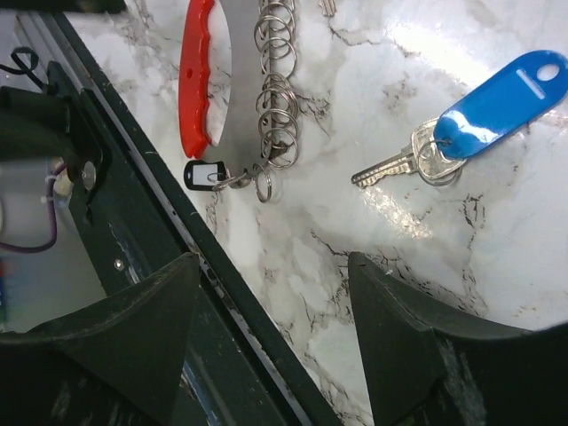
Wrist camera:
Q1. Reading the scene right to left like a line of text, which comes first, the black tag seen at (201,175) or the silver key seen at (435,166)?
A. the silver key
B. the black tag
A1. A

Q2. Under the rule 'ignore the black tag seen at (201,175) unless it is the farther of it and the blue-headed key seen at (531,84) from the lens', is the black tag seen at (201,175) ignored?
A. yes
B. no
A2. B

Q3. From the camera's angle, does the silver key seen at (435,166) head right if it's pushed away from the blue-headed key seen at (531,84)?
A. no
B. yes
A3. A

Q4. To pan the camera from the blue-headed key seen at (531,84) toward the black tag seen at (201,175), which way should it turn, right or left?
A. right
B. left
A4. B

